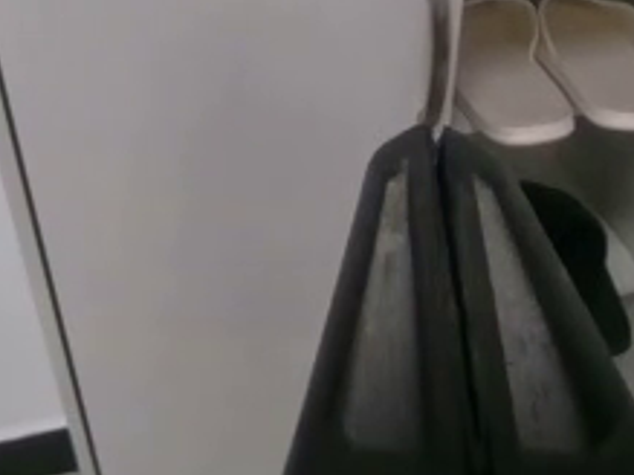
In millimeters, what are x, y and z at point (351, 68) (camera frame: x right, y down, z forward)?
(20, -98, 543)

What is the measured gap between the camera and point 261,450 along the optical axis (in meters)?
0.762

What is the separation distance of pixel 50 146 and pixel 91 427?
240mm

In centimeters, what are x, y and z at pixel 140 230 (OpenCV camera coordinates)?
(-10.6, -0.5, 57.6)

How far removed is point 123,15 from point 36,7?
0.042 metres

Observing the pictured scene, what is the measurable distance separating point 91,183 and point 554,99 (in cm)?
34.4

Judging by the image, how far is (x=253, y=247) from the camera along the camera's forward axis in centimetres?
61.5

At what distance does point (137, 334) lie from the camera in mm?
633

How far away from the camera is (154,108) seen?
52.3 centimetres

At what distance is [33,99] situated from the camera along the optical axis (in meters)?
0.497

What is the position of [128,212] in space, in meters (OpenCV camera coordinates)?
(-0.111, -0.015, 0.564)

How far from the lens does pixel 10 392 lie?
1063mm

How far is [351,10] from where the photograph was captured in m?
0.518

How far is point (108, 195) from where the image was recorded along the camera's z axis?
0.552 metres

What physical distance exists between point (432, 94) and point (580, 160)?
453 millimetres

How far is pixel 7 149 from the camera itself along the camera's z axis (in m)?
0.504

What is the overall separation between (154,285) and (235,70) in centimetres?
16.0

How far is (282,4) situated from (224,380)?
0.979ft
